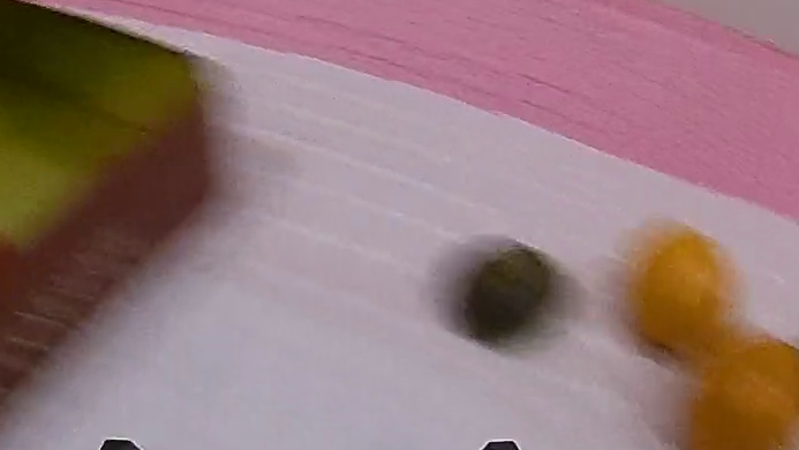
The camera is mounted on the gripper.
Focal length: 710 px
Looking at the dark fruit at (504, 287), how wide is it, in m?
0.030

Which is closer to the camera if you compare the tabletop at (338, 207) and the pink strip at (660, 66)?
tabletop

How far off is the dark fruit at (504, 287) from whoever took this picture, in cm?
20.6

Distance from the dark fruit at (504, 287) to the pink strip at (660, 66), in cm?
19.7

